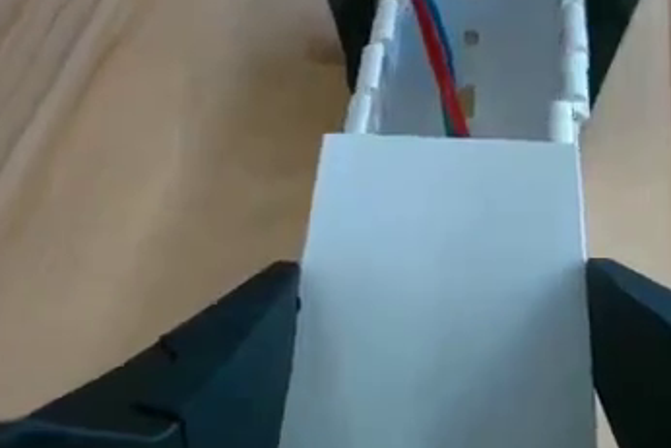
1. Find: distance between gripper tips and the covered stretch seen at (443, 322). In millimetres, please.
14 mm
